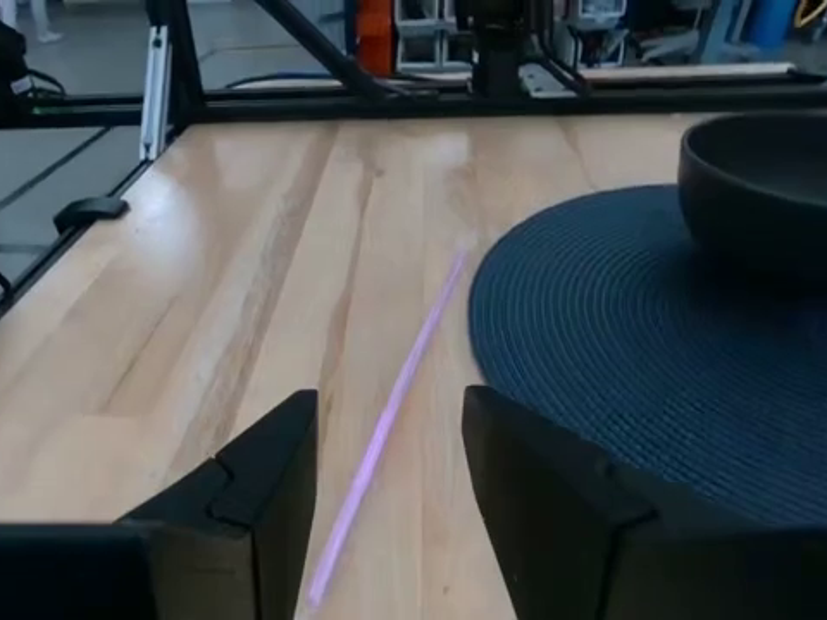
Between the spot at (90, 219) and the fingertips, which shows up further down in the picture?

The fingertips

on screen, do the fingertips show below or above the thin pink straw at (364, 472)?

Above

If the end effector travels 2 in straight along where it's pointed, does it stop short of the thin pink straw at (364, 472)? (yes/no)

Yes

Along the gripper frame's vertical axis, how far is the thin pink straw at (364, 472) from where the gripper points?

4.0 in down

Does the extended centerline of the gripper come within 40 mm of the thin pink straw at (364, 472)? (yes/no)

No

